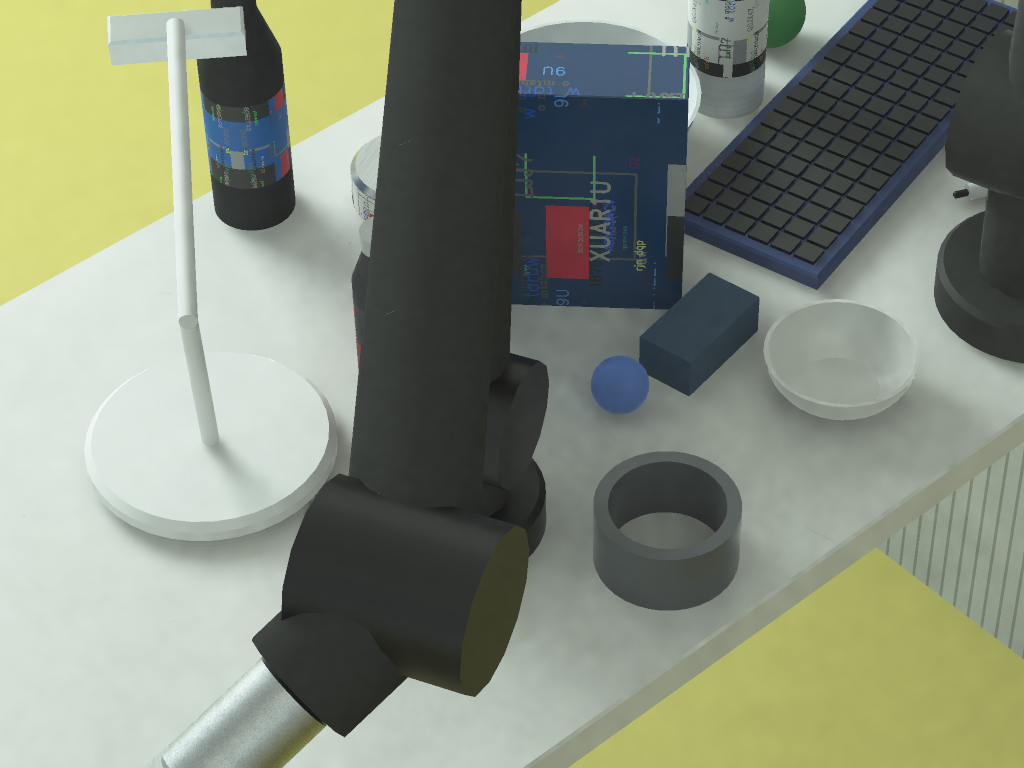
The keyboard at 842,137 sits 209 centimeters from the camera.
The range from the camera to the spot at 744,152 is 208 centimeters.
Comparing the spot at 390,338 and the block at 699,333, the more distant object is the block at 699,333.
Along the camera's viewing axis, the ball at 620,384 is 189 centimeters out.
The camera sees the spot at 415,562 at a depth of 129 centimeters.
